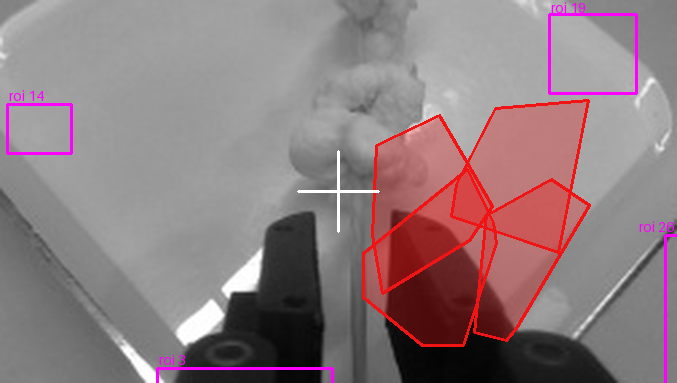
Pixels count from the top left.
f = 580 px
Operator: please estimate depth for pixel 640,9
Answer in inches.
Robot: 6.1 inches
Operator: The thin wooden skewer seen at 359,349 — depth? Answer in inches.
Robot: 4.0 inches
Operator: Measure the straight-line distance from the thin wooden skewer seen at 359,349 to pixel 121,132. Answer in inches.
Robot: 2.9 inches
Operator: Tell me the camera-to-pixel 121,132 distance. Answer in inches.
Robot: 5.2 inches
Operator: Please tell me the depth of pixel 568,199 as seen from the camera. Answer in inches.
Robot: 5.6 inches
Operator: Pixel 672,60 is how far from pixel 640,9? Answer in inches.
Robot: 0.6 inches
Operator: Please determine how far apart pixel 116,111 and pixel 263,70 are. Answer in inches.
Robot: 1.4 inches
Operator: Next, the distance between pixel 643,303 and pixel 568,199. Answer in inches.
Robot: 1.1 inches
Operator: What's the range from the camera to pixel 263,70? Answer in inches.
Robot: 5.6 inches
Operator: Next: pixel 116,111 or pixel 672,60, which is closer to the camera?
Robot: Pixel 116,111
